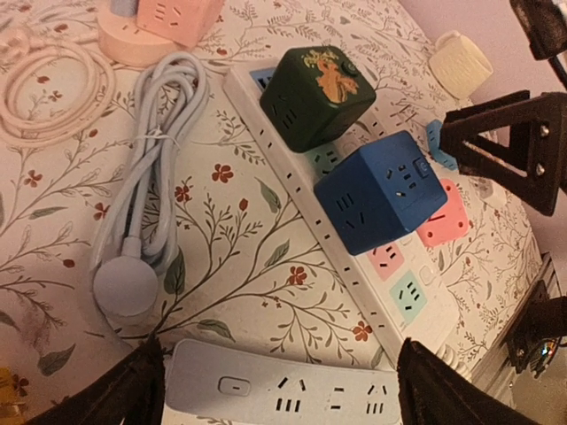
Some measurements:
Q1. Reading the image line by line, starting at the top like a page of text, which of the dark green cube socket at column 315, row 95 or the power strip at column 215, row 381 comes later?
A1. The power strip

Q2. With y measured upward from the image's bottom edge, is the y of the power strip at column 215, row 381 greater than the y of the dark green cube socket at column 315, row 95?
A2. No

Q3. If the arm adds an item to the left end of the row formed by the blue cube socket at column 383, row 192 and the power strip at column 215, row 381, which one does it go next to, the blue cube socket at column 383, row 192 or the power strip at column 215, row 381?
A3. The power strip

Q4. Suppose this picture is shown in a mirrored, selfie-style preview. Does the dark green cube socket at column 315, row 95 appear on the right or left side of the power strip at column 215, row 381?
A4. Left

